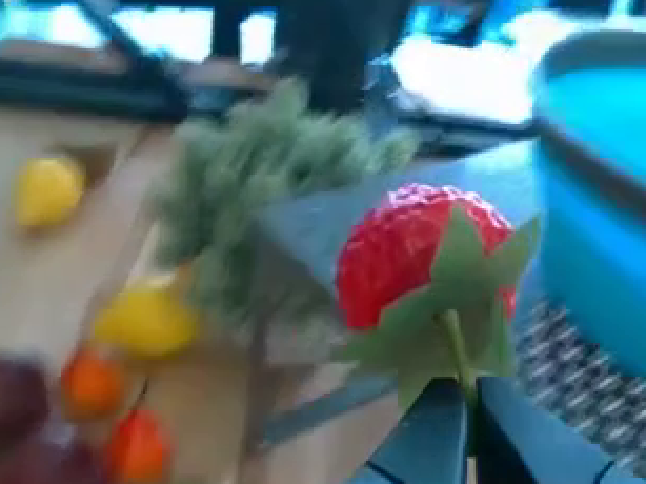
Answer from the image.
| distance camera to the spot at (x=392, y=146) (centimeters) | 36.6 |
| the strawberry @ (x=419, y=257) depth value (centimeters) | 11.6 |
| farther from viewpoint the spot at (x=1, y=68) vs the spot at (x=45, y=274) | spot at (x=1, y=68) |
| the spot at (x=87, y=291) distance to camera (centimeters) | 44.2 |
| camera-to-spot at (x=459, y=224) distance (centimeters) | 11.0 |
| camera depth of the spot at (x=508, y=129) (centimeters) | 69.2 |
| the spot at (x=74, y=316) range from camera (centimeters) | 42.3 |
